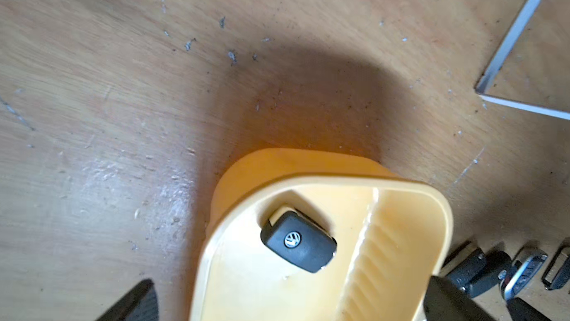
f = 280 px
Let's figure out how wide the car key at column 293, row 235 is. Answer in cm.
3.6 cm
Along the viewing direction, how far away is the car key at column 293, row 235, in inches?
8.2 in
